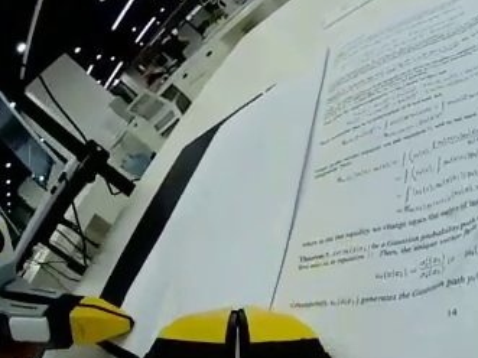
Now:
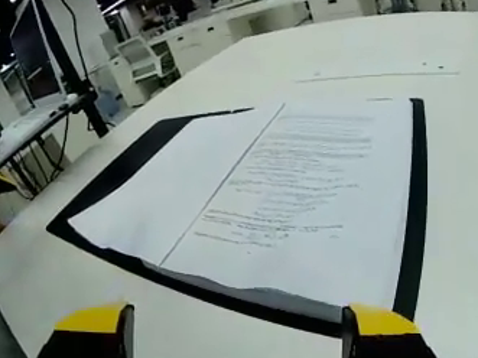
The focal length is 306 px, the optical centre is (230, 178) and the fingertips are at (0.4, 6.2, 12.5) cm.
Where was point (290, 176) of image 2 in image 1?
[421, 113]
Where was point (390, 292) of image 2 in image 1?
out of view
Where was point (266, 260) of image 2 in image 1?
out of view
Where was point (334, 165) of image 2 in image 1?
[475, 64]
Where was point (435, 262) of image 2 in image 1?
out of view
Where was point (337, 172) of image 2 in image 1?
out of view
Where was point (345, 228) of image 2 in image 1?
out of view
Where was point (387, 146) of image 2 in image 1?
out of view
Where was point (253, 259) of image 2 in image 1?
out of view
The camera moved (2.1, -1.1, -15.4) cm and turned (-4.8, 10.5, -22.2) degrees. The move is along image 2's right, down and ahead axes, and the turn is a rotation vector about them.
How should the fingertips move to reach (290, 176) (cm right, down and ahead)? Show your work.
Same point in image 1: (421, 113)
Lens distortion: too large to triangulate
Estimated depth ≈ 29.2 cm
Right of the camera = (x - centre x) · depth / focal length = (290 - 230) · 29.2 / 306 = 5.7 cm
Down from the camera = (y - centre y) · depth / focal length = (176 - 178) · 29.2 / 306 = -0.2 cm
Offset = (right, down, depth) - fingertips = (5.7, -0.2, 29.2) - (0.4, 6.2, 12.5) = (5.3, -6.4, 16.7) cm
Between the fingers? no
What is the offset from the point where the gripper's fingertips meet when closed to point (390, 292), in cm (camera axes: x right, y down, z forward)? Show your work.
Same point in image 1: out of view, so can't triangulate
Estimated depth ≈ 16.0 cm
Right of the camera ≈ 9.8 cm
Down from the camera ≈ 7.0 cm
Offset = (right, down, depth) - fingertips = (9.8, 7.0, 16.0) - (0.4, 6.2, 12.5) = (9.4, 0.8, 3.5) cm
Between the fingers? no
